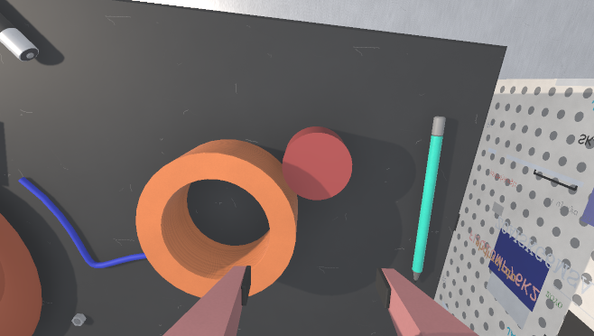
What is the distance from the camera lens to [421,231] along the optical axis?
25.2 cm

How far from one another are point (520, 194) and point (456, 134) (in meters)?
0.41

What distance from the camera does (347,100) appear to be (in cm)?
23.4

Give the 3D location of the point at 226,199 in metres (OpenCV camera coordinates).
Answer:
(-0.058, 0.027, 0.259)

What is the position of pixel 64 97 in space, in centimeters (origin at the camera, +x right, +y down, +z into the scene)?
(-18.1, -5.5, 24.0)

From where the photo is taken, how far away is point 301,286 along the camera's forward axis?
27.8 cm

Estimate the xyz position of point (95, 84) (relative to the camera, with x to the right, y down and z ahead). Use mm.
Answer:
(-155, -64, 237)

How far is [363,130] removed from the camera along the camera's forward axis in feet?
0.78

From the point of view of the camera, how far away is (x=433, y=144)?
0.767 feet

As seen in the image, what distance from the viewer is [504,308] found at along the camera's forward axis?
0.54m

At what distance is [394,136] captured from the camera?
0.785ft

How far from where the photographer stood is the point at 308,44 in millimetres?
224

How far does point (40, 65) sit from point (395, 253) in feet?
1.05

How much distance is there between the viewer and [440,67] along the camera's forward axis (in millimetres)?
225
